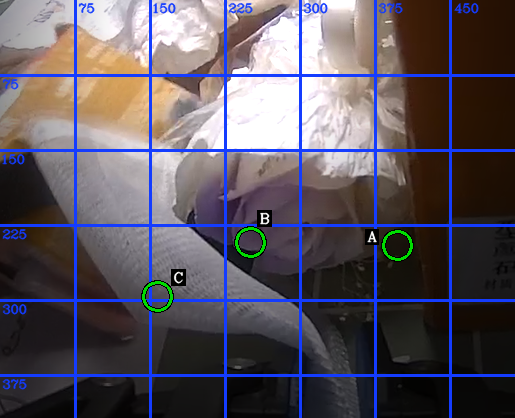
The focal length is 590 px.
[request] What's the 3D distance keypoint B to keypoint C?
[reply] 4.1 cm
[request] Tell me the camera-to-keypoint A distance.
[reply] 19.3 cm
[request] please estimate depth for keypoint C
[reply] 12.9 cm
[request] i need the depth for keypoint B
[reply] 16.3 cm
